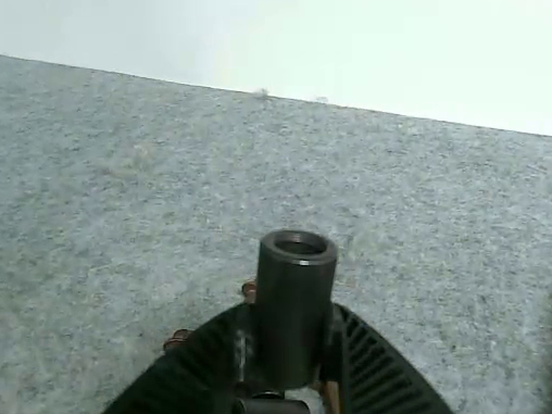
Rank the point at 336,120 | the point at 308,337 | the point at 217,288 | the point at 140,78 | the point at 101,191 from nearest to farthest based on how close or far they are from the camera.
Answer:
the point at 308,337 < the point at 217,288 < the point at 101,191 < the point at 336,120 < the point at 140,78

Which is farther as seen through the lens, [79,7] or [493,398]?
[79,7]

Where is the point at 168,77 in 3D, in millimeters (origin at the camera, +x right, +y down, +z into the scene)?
(-113, -138, 541)

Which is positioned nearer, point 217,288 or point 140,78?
point 217,288

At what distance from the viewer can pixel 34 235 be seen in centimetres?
33.8

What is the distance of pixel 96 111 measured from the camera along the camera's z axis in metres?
0.49

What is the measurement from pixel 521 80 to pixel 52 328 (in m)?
0.39

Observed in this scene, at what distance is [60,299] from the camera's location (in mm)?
288

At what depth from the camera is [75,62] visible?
585 millimetres

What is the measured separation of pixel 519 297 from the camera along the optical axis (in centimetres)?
26.6

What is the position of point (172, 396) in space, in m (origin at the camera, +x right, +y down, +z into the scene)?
(-0.019, 0.035, 0.090)

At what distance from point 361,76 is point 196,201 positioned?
7.93 inches

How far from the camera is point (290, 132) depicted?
0.44m

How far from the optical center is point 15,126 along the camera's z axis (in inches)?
18.59

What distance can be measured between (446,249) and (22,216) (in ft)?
0.95

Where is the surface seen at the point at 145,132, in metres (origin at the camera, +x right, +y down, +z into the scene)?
(-0.116, -0.066, 0.450)

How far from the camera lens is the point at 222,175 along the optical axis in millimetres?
387

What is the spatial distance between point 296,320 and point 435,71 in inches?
14.25

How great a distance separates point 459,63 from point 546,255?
19.3 centimetres

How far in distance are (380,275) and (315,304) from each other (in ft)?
0.58

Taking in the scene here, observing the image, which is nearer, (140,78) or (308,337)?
(308,337)

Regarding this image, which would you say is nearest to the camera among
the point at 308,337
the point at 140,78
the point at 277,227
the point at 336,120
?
the point at 308,337

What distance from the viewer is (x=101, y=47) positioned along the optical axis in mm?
556
